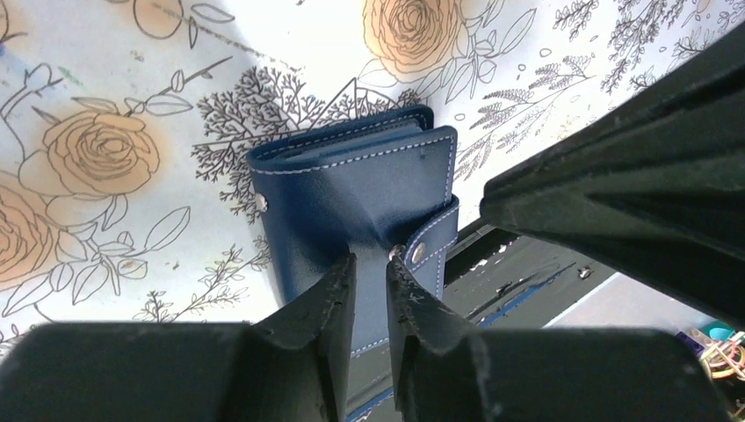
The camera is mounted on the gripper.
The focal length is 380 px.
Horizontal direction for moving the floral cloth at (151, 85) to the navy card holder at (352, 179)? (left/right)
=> Right
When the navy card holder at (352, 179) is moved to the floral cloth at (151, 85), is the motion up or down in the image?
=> Up
